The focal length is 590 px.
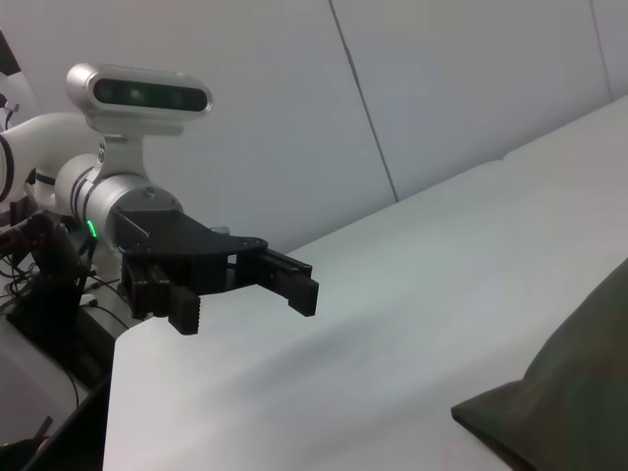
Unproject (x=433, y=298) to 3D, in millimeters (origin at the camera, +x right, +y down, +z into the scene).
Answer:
(107, 56, 556)

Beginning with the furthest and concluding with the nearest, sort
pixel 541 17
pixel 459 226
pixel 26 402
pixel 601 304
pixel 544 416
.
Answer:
pixel 26 402, pixel 541 17, pixel 459 226, pixel 601 304, pixel 544 416

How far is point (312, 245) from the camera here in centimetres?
85.1

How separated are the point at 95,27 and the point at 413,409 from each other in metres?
0.614

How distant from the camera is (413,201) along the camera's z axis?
0.863m

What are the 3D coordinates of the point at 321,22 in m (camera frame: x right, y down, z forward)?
(0.003, -0.295, 0.813)

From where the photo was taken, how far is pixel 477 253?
60.9 centimetres

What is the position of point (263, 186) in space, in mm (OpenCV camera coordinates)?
(-81, -76, 864)

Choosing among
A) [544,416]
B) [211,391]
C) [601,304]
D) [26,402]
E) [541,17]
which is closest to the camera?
[544,416]

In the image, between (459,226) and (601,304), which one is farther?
(459,226)

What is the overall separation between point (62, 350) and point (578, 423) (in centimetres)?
203.2

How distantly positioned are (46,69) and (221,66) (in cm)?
21.6

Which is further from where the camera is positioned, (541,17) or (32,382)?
(32,382)

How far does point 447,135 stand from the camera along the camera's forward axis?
0.910 metres

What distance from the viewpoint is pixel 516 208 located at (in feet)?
2.223

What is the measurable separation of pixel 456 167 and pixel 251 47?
0.361m

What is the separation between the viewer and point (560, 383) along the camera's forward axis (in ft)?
1.251

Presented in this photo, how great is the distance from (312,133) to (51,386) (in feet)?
5.192

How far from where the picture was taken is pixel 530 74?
2.995 ft

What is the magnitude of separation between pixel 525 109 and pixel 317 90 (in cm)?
33.4

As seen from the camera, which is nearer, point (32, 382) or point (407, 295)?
point (407, 295)

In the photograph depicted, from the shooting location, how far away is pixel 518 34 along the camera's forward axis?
0.890m

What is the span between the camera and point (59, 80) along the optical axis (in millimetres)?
758
